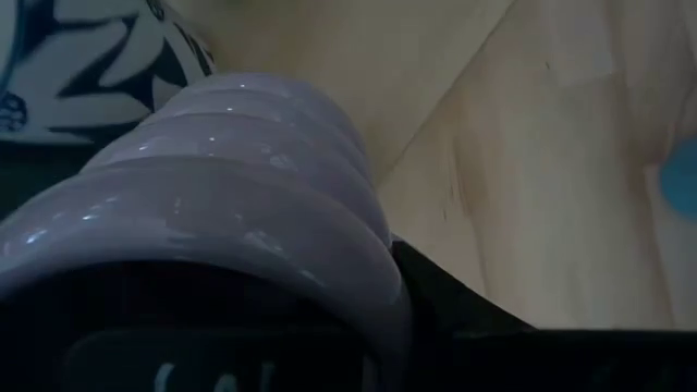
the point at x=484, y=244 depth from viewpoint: 31.3 centimetres
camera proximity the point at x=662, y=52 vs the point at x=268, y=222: the point at x=268, y=222
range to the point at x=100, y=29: 12.2 centimetres
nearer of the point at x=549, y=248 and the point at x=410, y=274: the point at x=410, y=274
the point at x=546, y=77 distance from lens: 29.3 centimetres
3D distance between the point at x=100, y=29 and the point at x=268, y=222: 11.4 centimetres
